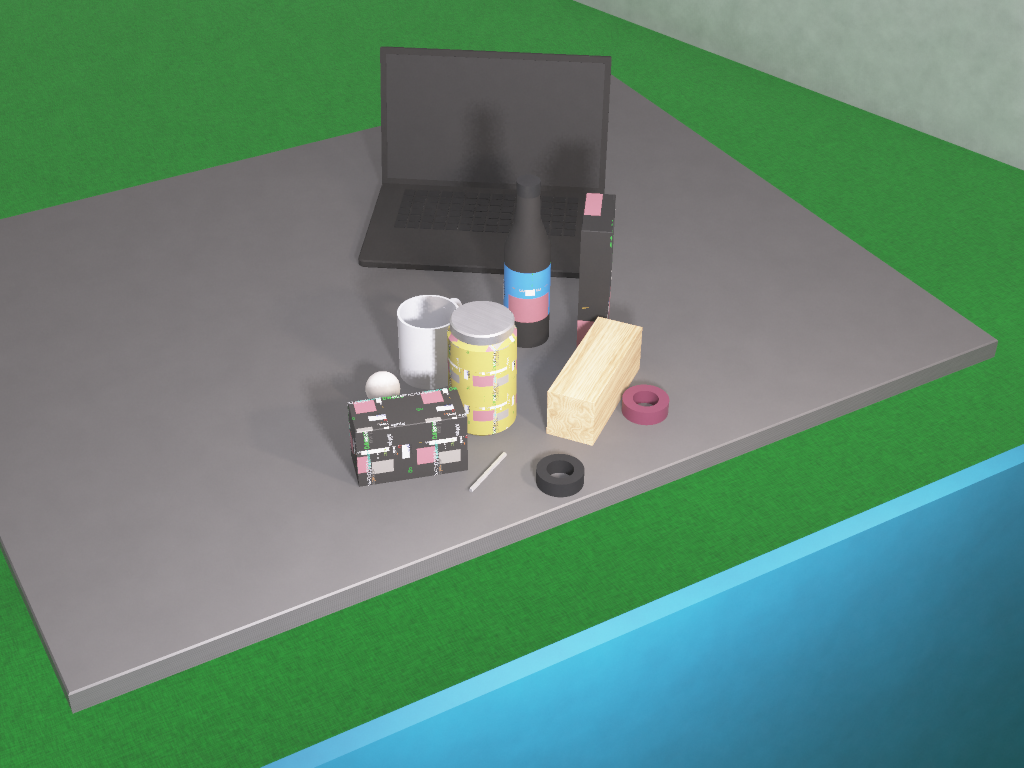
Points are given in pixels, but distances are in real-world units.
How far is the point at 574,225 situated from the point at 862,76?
2687mm

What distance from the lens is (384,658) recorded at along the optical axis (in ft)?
9.08

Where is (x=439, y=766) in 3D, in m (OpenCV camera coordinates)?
(-0.059, 0.310, 1.208)

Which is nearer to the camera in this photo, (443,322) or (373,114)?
(443,322)

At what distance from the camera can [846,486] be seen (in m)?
3.17

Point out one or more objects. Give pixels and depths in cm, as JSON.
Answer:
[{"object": "mug", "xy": [424, 340], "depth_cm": 182.6}]

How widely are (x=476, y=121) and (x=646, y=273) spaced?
36.0 cm

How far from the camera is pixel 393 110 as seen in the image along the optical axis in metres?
2.22

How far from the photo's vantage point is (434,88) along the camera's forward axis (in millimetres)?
2201

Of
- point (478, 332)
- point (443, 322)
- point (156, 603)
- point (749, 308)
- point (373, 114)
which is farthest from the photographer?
point (373, 114)

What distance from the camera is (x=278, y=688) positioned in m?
2.71

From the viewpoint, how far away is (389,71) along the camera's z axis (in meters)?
2.20

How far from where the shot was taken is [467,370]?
68.30 inches

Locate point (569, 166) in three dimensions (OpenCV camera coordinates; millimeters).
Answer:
(86, -327, 2236)

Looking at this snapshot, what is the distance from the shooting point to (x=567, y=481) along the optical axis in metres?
1.70

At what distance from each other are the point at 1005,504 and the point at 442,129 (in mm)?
1092

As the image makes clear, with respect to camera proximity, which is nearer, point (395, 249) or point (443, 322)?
point (443, 322)

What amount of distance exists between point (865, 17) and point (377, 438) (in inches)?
128.18
